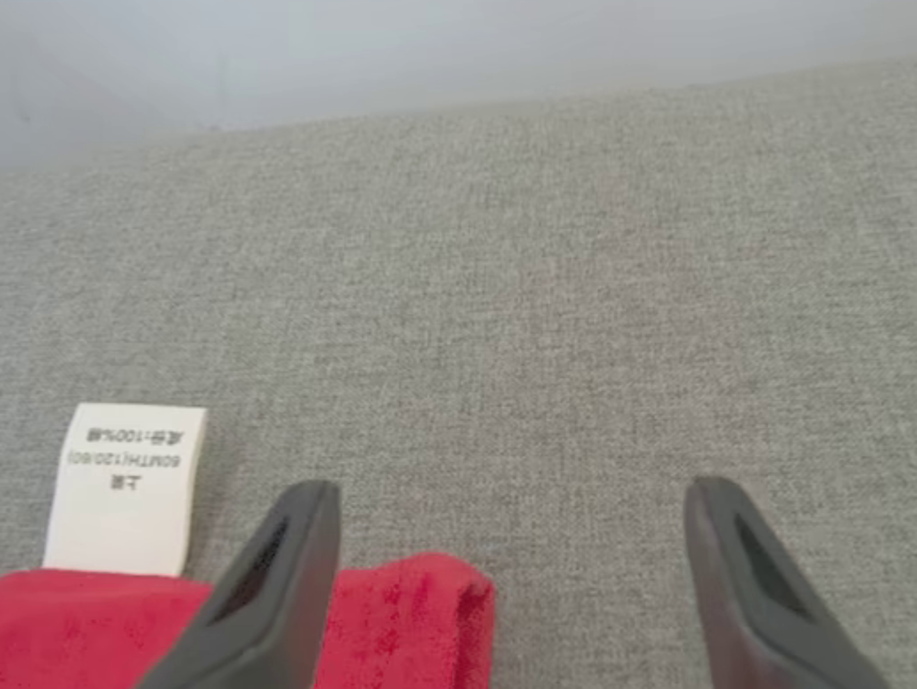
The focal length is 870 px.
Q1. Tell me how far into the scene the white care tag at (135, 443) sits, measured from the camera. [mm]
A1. about 158 mm

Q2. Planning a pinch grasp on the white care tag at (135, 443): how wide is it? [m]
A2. about 0.025 m

